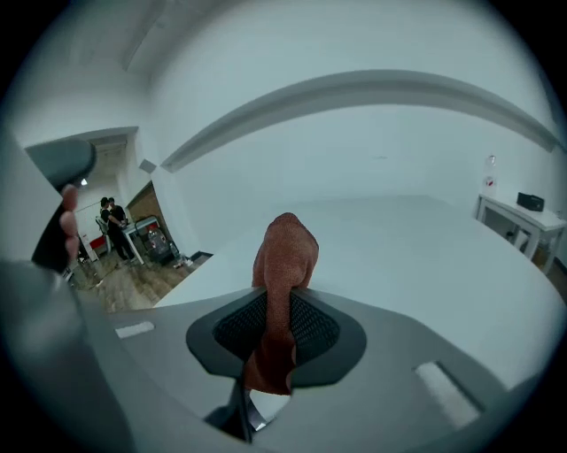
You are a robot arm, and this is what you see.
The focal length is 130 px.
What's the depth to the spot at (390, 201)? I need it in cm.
58.2
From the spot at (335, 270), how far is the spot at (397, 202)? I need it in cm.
59.5
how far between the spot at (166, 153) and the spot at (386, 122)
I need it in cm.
199.8
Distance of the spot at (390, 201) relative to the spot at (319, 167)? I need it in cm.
46.5
